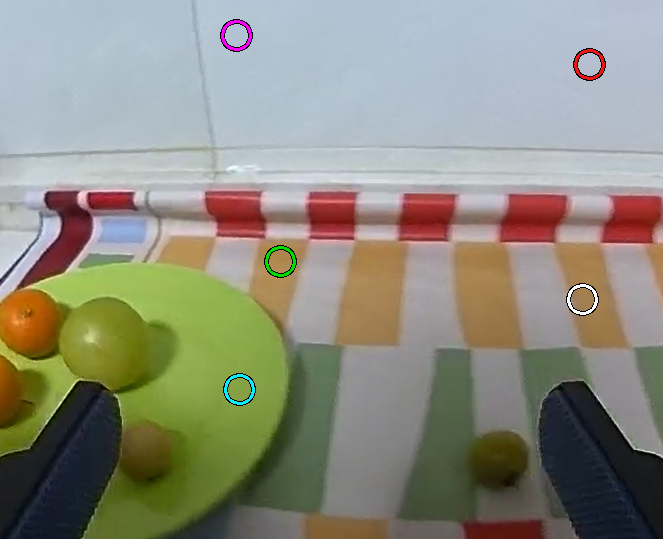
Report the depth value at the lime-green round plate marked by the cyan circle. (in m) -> 0.321m
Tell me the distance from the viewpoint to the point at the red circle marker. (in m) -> 0.382m
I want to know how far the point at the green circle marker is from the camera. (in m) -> 0.440m
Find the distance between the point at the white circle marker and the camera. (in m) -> 0.384m
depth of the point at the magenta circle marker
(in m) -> 0.402m
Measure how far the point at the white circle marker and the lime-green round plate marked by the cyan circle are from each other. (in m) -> 0.219m
